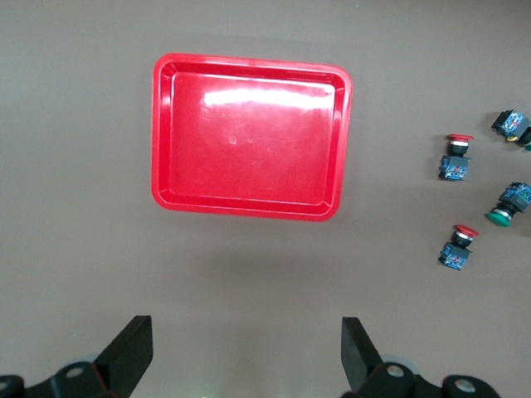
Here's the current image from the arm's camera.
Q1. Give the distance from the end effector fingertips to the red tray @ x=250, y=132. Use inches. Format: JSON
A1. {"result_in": 18}

